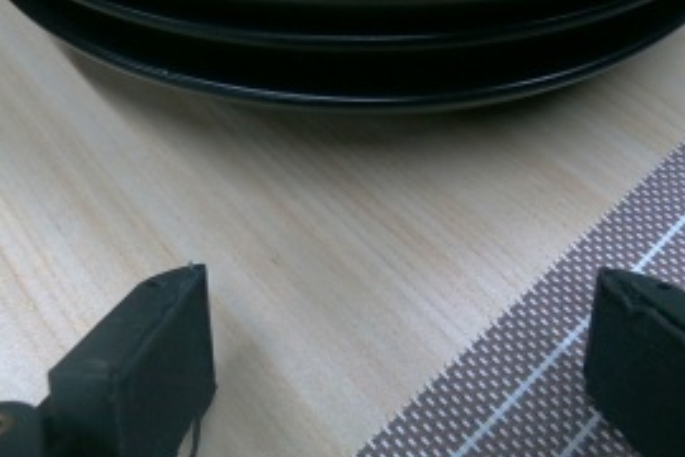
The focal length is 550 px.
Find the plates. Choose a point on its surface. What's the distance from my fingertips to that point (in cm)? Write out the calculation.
Where the fingertips would meet: at (395, 295), depth ≈ 11.2 cm
Plates: at (361, 21), depth ≈ 9.4 cm
Forward = object depth - fingertip depth = 9.4 - 11.2 = -1.8 cm
Right of the fingertips ≈ -0.7 cm
Down from the fingertips ≈ -4.8 cm
Straight-line distance = sqrt(forward^2 + right^2 + down^2) = sqrt((-1.8)^2 + (-0.7)^2 + (-4.8)^2) = 5.2 cm
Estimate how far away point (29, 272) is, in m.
0.116
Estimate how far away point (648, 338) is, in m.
0.073
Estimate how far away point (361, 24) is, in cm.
9.4
